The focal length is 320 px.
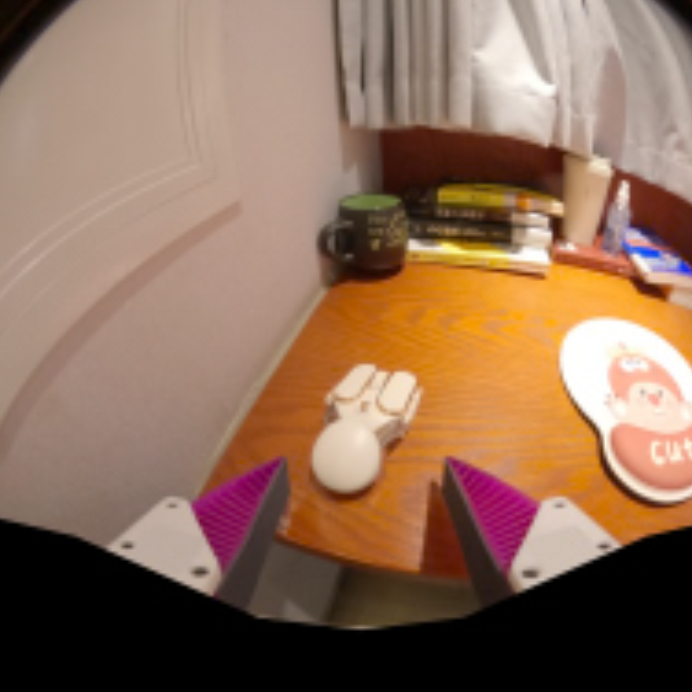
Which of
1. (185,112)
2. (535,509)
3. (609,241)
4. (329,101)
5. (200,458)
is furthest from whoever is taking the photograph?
(609,241)

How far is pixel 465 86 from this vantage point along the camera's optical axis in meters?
0.26

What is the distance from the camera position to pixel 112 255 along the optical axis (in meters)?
0.12

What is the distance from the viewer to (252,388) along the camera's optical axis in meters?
0.28

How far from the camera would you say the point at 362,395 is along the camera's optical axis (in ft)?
0.77

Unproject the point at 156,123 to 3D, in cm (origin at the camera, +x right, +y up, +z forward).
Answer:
(-10.9, 12.3, 12.1)

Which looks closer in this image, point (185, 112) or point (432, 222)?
point (185, 112)

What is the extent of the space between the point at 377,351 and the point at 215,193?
20.3 centimetres

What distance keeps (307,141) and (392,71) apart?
20.4 cm

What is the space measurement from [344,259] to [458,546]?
331mm

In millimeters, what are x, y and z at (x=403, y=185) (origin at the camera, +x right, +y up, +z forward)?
(110, 317, 576)

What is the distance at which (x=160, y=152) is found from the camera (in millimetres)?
133

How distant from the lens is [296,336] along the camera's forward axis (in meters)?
0.34

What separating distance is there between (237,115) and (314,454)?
254 mm

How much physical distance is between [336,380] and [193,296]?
0.15 metres

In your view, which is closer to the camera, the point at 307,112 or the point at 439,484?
the point at 439,484

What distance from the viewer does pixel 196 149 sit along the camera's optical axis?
0.522ft

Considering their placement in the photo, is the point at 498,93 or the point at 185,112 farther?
the point at 498,93

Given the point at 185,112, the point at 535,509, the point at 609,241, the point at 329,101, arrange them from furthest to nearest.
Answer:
the point at 609,241, the point at 329,101, the point at 185,112, the point at 535,509

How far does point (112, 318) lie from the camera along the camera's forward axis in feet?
0.44

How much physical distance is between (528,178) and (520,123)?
0.866ft

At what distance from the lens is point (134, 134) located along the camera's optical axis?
0.362 ft

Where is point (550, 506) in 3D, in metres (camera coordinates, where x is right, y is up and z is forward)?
(0.074, -0.060, 0.089)
